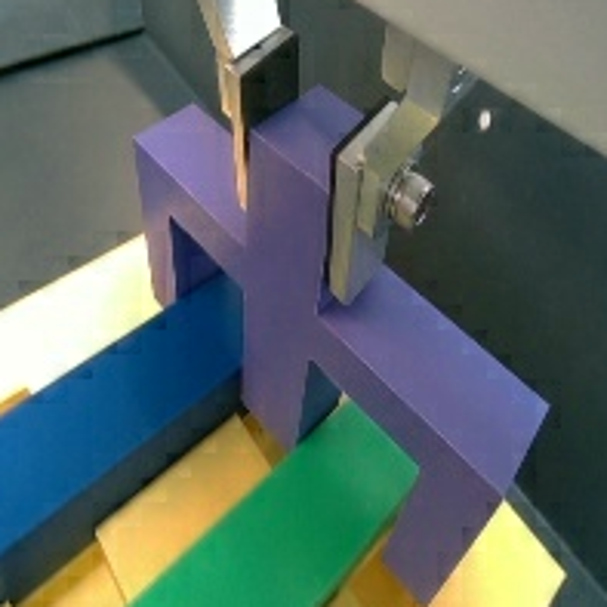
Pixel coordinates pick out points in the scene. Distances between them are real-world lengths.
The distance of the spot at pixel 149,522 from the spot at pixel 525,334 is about 215 millimeters.
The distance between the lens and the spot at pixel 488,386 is 135 millimeters.
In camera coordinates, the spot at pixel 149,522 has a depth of 186 millimeters.
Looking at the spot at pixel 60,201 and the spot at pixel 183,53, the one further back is the spot at pixel 183,53.
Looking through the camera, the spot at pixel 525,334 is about 278 millimeters away.
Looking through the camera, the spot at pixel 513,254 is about 275 millimeters away.
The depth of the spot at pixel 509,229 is 275 millimeters.
